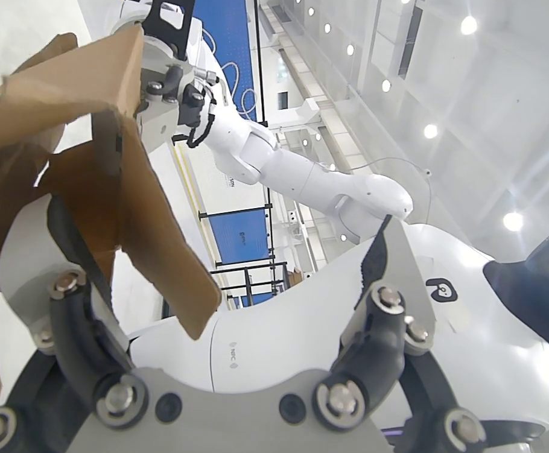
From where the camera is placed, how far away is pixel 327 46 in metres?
5.971

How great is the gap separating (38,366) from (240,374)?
41.8 cm

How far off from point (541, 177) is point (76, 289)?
14.372 feet

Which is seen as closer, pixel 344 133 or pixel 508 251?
pixel 508 251

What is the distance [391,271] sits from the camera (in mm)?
101

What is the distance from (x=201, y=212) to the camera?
4054 millimetres

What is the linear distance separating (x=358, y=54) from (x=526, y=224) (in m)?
3.856

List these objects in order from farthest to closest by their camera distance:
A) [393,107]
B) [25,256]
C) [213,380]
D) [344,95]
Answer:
1. [344,95]
2. [393,107]
3. [213,380]
4. [25,256]

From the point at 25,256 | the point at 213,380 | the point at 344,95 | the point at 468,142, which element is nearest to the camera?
the point at 25,256

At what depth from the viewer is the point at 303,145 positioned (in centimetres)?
635.2

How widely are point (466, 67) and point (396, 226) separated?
4.662 m

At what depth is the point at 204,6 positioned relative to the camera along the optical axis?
7.530ft

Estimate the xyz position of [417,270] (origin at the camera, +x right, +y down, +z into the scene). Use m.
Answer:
(0.047, 0.014, 0.103)

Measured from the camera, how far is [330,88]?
20.299ft

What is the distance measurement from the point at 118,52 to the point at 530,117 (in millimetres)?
4320

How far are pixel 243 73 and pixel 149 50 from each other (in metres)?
2.931

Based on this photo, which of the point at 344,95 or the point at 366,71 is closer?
the point at 366,71

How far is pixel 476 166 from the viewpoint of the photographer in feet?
12.940

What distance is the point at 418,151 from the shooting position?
477.0 centimetres

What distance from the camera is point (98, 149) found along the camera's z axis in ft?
0.431

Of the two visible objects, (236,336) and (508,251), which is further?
(508,251)

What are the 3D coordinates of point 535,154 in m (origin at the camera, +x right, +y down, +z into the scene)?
(2.796, -0.772, 3.254)

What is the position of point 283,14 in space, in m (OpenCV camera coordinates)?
(0.242, -4.892, 6.325)
